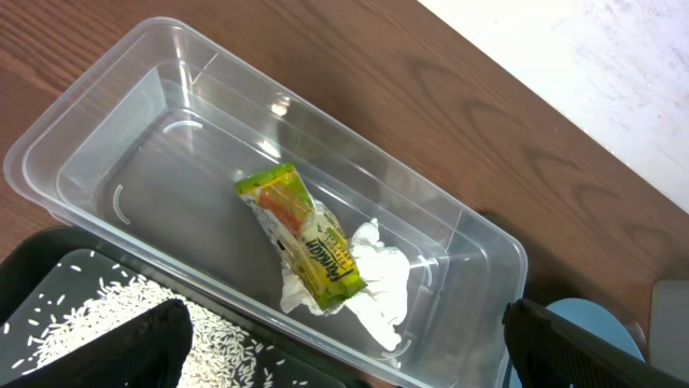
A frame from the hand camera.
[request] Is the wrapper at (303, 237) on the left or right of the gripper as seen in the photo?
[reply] Left.
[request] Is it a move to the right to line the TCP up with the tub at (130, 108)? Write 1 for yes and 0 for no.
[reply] 0
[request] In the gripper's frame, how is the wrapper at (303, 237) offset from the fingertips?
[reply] Left by 3.7 cm; down by 8.7 cm; forward by 17.3 cm.
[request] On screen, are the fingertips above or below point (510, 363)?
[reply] Above.
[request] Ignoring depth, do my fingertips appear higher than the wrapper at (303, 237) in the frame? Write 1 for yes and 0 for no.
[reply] 0.
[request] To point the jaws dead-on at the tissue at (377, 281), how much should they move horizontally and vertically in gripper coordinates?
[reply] Right by 2.6 cm; down by 12.7 cm.
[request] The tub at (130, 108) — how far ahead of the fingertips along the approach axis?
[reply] Roughly 17.4 cm.
